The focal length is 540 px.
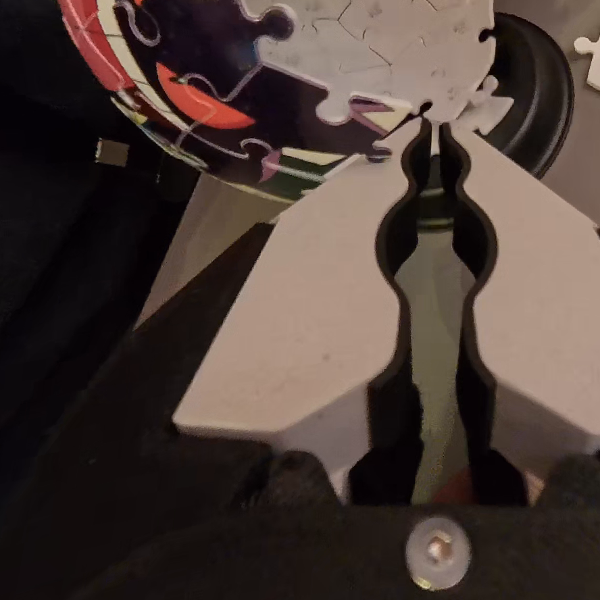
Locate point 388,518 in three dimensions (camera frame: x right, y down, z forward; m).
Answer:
(0.010, 0.020, 0.057)

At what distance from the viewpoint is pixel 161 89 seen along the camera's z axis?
101mm

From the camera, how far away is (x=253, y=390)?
2.98 inches

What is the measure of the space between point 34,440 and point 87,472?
0.802 ft

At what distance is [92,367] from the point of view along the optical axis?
29.2cm

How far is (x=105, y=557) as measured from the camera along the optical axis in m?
0.065

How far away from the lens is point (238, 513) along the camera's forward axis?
0.061m

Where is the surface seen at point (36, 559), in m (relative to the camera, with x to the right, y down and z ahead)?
(-0.023, 0.023, 0.067)

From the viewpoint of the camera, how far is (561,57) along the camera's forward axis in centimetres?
15.5

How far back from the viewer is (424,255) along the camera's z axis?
176 mm

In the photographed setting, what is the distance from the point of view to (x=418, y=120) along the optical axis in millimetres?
117

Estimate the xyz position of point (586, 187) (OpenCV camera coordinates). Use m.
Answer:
(0.087, -0.034, 0.147)

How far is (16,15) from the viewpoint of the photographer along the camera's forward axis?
192 mm
